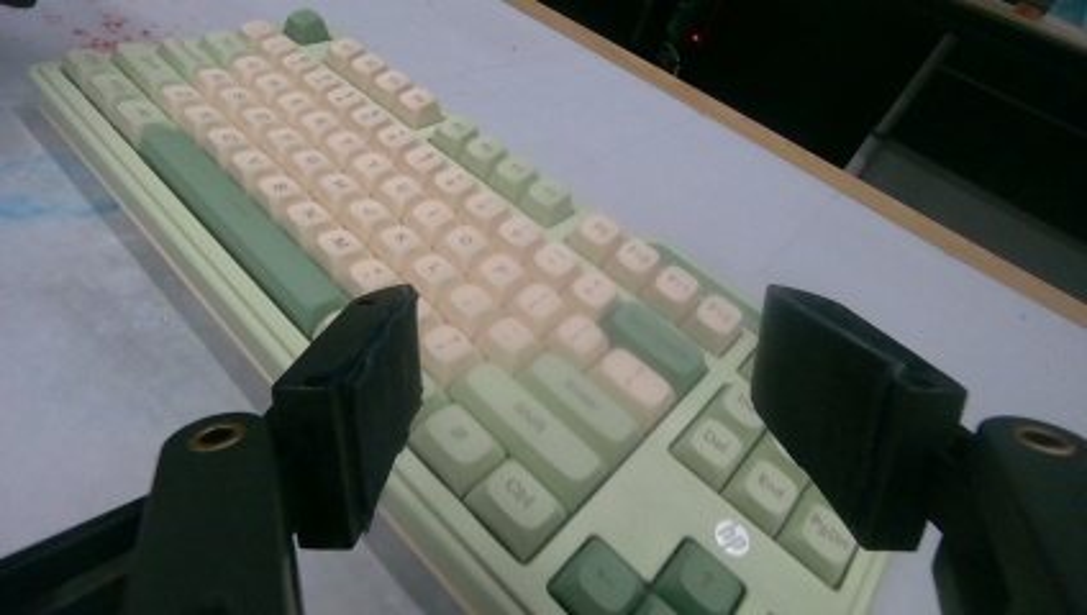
**Could a parallel gripper set to 0.01m close around the Ctrl key located at (x=514, y=506)?
a. No
b. Yes**
a

**what depth is the Ctrl key located at (x=514, y=506) at
a. 0.143m
b. 0.244m**
a

**What's the z-distance of the keyboard located at (x=598, y=493) from the camera?
a. 0.233m
b. 0.157m**
b

